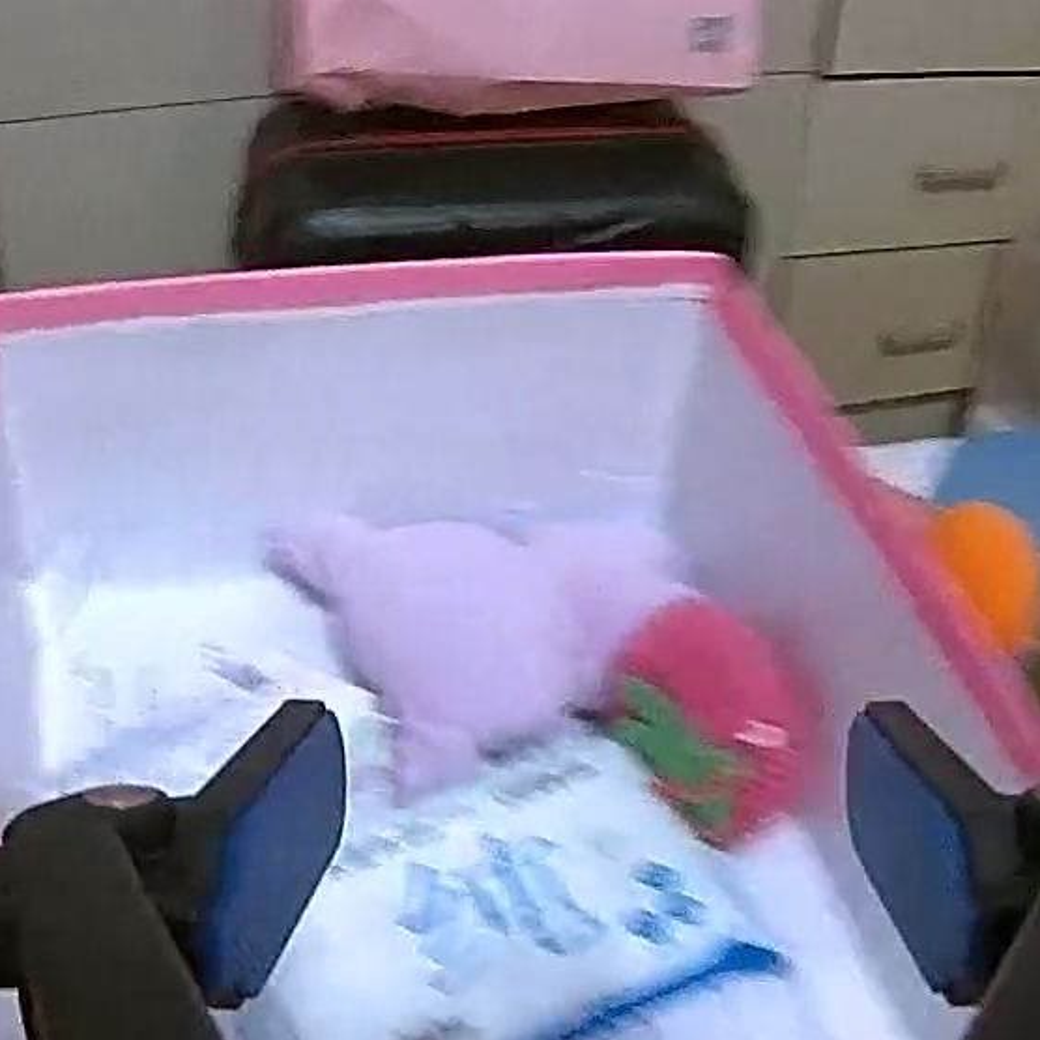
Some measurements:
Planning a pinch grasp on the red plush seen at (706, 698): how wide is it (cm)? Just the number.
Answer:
4.4
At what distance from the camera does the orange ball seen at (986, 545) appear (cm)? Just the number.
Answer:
42.3
